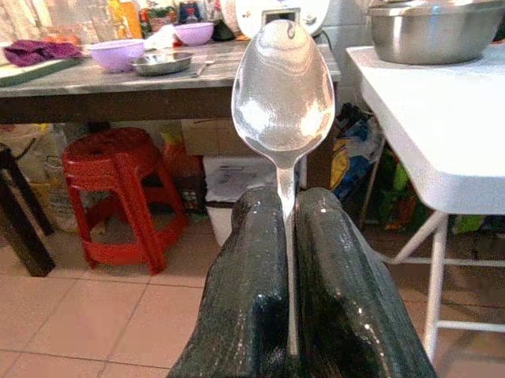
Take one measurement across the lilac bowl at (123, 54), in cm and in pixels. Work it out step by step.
Physical span: about 12.4 cm
Endpoints: (93, 58), (143, 53)
Span in pixels = sqrt((143 - 93)^2 + (58 - 53)^2) = 50 px
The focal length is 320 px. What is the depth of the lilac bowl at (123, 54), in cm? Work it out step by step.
Distance from the camera = focal length * physical span / span in pixels = 320 * 12.4 / 50 = 79.4 cm
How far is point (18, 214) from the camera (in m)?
1.11
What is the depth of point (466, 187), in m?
0.29
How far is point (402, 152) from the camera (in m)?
0.38
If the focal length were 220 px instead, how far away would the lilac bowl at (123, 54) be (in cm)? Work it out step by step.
Distance from the camera = focal length * physical span / span in pixels = 220 * 12.4 / 50 = 54.6 cm
